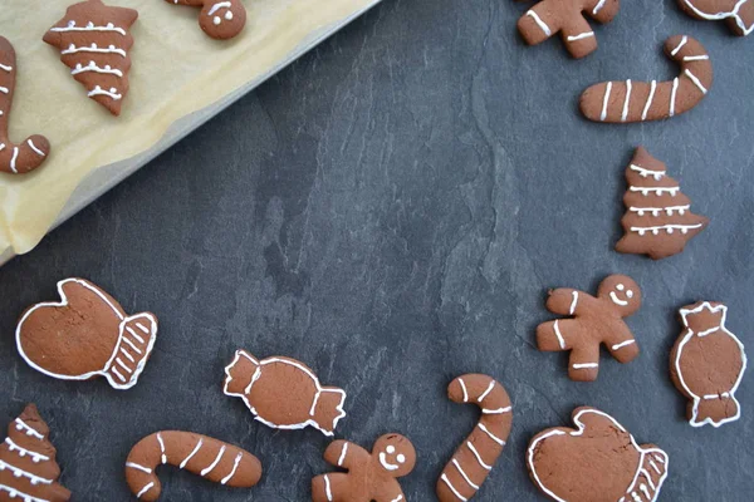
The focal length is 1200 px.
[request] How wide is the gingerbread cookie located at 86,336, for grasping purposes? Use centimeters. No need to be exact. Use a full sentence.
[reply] To fit around the gingerbread cookie located at 86,336, the fingers should spread 5 centimeters.
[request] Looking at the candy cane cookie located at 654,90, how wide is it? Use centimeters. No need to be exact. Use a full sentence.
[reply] Width-wise, the candy cane cookie located at 654,90 comes in at 4 centimeters.
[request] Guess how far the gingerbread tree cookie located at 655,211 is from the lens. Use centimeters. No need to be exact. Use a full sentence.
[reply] Looking through the camera, the gingerbread tree cookie located at 655,211 is about 61 centimeters away.
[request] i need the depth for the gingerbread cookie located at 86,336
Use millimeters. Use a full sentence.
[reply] The estimated depth of the gingerbread cookie located at 86,336 from the camera is 579 millimeters.
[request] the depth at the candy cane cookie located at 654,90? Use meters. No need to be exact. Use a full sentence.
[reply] Relative to the camera, the candy cane cookie located at 654,90 sits at a depth of 0.62 meters.
